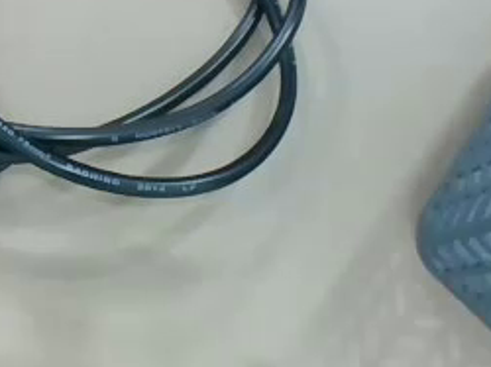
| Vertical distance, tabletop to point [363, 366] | 0.0 cm |
